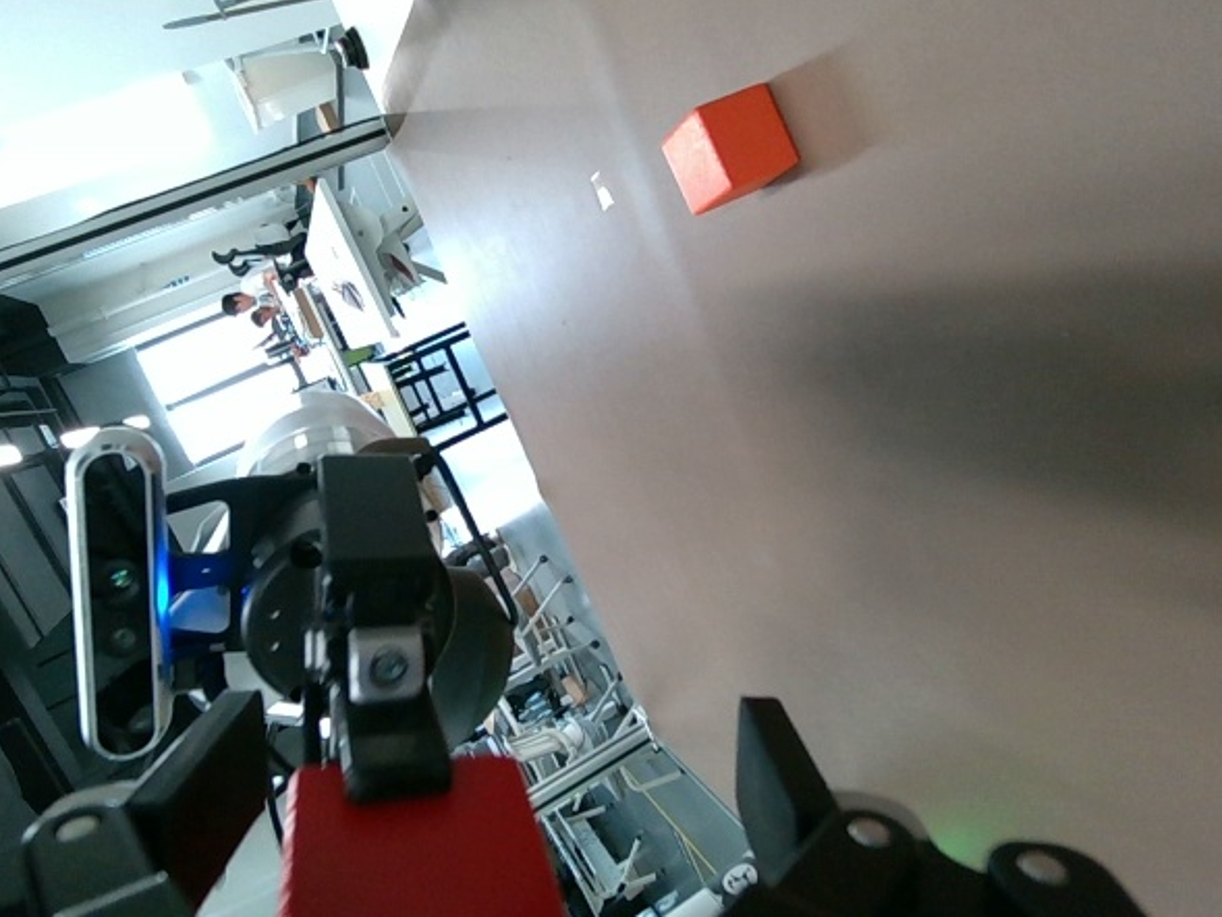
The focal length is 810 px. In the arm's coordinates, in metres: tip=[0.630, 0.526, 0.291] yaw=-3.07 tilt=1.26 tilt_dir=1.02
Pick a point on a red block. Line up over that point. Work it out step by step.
Red block: at (413, 851)
Spot straight below the gripper: (510, 714)
Offset right in the picture ≈ 0.015 m (measured parallel to the ground, though from here the point appears left of the landing spot)
Offset up in the picture ≈ 0.015 m (measured parallel to the ground, though from here the point appears below the landing spot)
Picture right, in the arm's axes = (cos(yaw), sin(yaw)) = (cos(-3.07), sin(-3.07)) = (-0.997, -0.072)
Picture up, in the arm's axes = (-sin(yaw), cos(yaw)) = (0.072, -0.997)
Move = offset right × picture right + offset up × picture up = 0.015 × (-0.997, -0.072) + 0.015 × (0.072, -0.997) = (-0.014, -0.016) m
Target = tip + move = (0.630, 0.526) + (-0.014, -0.016) = (0.616, 0.510) m
Length of the move = √((-0.014)² + (-0.016)²) = 0.021 m
Lined up before the move (within 0.02 m)? 0.021 ≥ 0.02, so no
